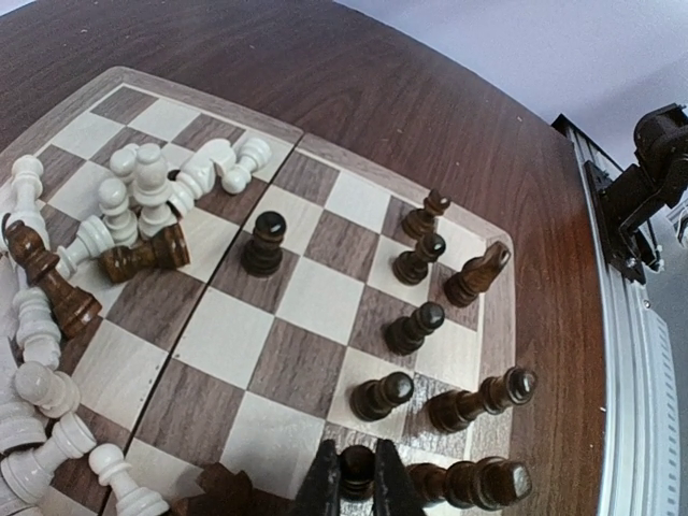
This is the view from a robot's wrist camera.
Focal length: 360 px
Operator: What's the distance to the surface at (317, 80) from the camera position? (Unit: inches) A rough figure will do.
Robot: It's about 11 inches away.
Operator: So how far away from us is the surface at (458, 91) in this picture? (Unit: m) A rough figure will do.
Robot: Roughly 0.38 metres from the viewpoint.
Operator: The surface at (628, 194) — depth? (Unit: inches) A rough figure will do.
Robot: 13 inches.
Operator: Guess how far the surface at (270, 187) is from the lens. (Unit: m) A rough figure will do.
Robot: Approximately 0.17 metres.
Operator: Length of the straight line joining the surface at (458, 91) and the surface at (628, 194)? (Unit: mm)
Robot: It comes to 229 millimetres.
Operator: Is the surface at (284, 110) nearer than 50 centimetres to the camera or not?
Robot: yes
